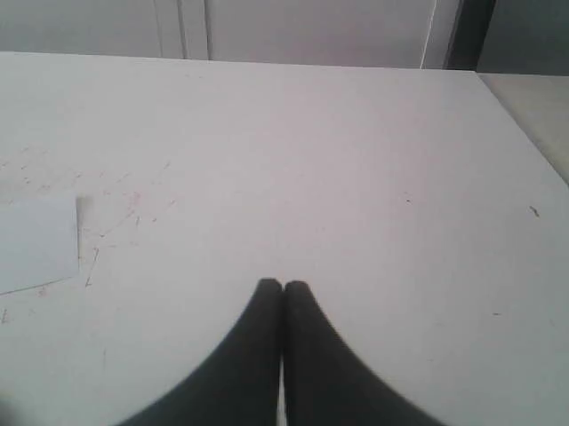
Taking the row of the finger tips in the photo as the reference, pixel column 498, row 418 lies below it.
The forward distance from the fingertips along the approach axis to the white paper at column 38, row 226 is 24.2 centimetres.
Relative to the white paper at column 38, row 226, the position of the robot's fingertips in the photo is lower.
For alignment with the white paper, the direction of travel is left.
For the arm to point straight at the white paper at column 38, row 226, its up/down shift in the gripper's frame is 8.2 centimetres down.
